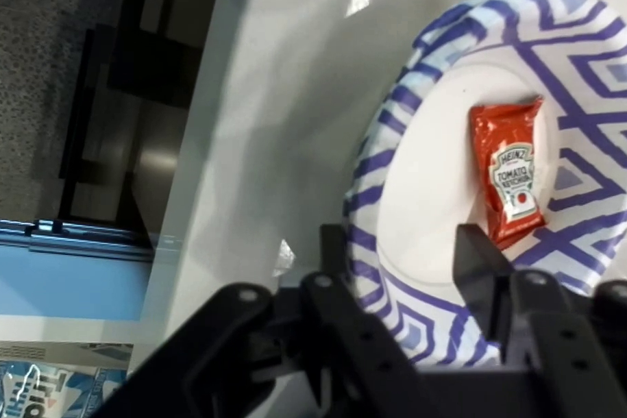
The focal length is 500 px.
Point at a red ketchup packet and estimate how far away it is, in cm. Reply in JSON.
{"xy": [508, 175], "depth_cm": 21.2}
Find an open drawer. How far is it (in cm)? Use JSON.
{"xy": [8, 273], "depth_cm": 25.7}
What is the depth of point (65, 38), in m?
0.885
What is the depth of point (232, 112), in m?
0.175
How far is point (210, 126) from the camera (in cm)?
17.6
